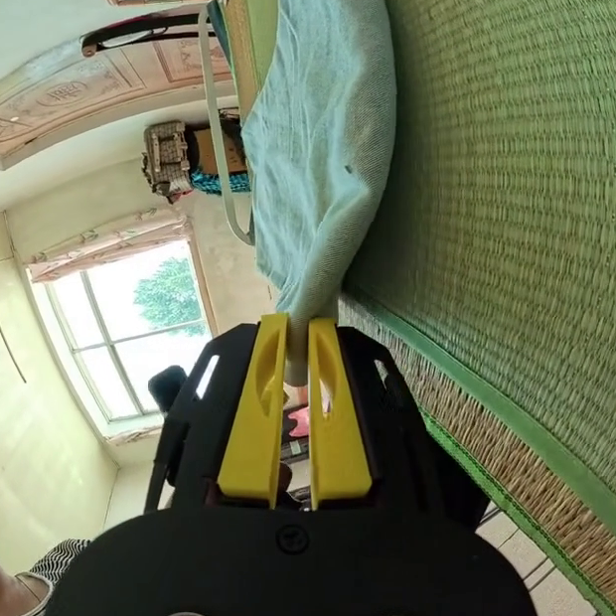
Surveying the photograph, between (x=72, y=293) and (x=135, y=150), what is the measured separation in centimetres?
187.6

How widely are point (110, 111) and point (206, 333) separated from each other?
97.74 inches

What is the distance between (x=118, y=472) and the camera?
326.2 centimetres

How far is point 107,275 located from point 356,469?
3474 millimetres

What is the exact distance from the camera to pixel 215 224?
8.746 feet

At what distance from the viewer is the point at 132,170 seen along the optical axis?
2.252 m

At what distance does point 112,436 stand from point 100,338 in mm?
1480

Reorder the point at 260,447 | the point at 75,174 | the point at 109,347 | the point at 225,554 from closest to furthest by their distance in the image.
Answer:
the point at 225,554 < the point at 260,447 < the point at 75,174 < the point at 109,347

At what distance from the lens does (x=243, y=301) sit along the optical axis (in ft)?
10.016

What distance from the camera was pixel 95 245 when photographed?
2321 millimetres

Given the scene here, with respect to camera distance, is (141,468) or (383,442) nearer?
(383,442)

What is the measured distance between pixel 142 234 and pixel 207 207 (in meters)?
0.716

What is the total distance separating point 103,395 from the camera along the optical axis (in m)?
3.173

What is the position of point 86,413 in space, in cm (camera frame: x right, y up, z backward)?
(-307.9, -143.6, -294.4)

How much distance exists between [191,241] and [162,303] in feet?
2.843

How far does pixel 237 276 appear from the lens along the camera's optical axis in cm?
293.5

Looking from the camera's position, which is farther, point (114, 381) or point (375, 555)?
point (114, 381)

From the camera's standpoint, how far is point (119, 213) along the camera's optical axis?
7.745ft

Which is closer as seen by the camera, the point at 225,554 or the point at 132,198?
the point at 225,554

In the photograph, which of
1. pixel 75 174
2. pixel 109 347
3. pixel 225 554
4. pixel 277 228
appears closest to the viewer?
pixel 225 554

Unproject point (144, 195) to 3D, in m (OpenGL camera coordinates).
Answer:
(-1.615, 1.152, -2.376)

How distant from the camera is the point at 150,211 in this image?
94.00 inches

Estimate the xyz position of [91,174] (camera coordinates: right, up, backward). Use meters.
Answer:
(-2.150, 1.391, -2.115)
